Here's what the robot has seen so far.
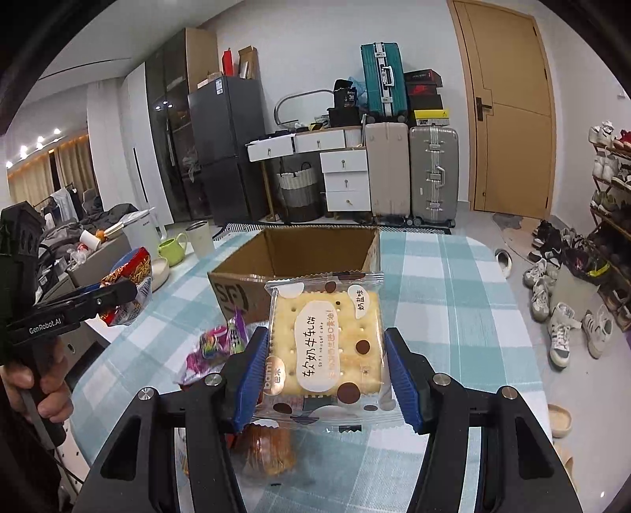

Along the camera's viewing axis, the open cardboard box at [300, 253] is 0.470 metres out.
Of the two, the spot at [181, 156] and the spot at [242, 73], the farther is the spot at [181, 156].
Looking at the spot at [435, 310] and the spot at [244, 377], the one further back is the spot at [435, 310].
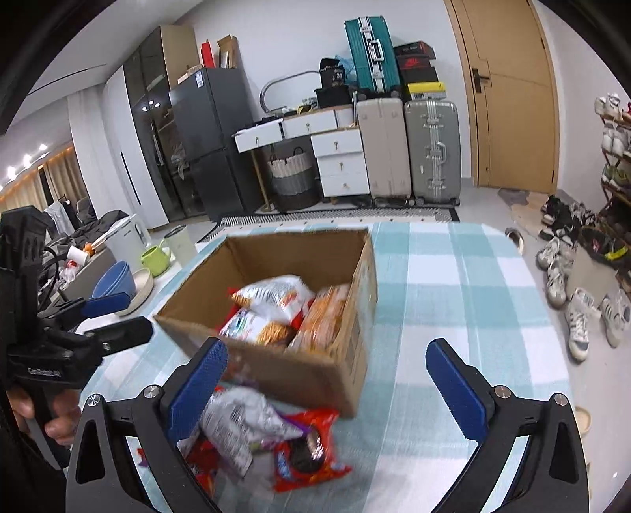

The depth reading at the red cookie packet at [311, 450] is 0.173 metres.
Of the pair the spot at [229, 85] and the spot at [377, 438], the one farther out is the spot at [229, 85].
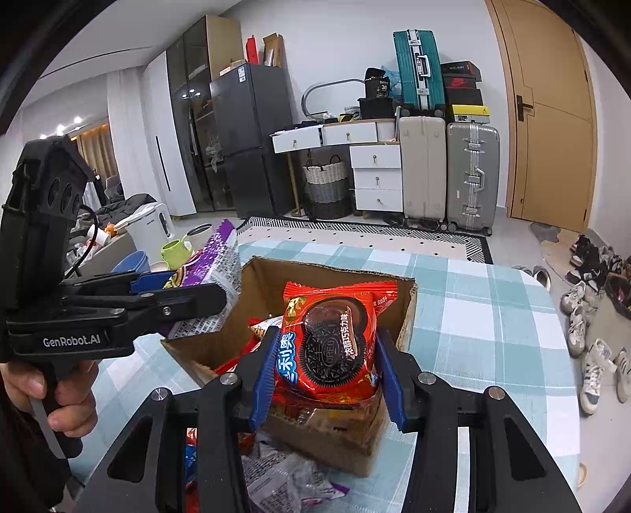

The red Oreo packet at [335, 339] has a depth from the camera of 0.106 metres.
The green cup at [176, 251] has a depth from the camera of 0.832 metres.
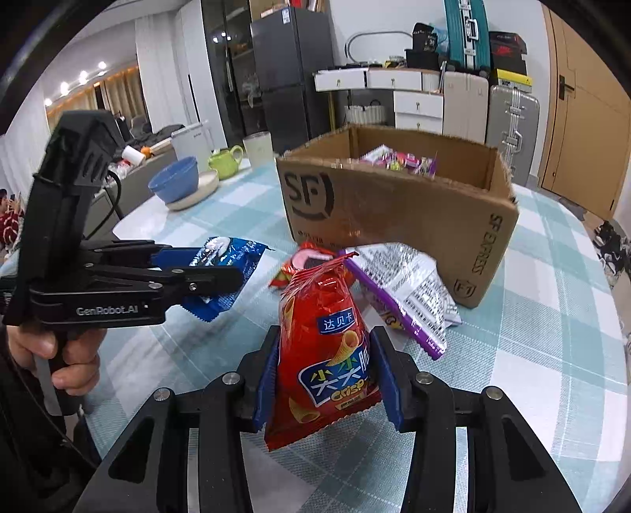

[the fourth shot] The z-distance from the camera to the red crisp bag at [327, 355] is 0.095 metres.
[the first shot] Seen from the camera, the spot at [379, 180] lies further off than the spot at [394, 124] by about 0.313 metres.
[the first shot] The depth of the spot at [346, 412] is 0.095 metres.
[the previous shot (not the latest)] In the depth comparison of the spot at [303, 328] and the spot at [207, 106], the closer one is the spot at [303, 328].
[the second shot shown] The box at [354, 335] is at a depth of 0.195 metres.
